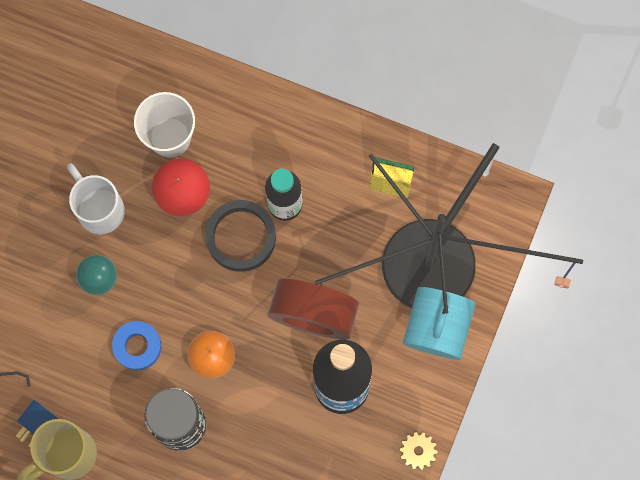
Euclidean distance the cup at (165, 123) to the sponge at (395, 174) (m) = 0.37
true distance the mug at (60, 451) to the surface at (34, 388) (m) = 0.10
estimated depth of the sponge at (395, 174) (m) = 2.27
d(the surface at (263, 365), the surface at (417, 387)) (m) = 0.22
camera depth of the mug at (60, 451) (m) = 2.33
viewer distance to the surface at (218, 49) (m) = 3.40
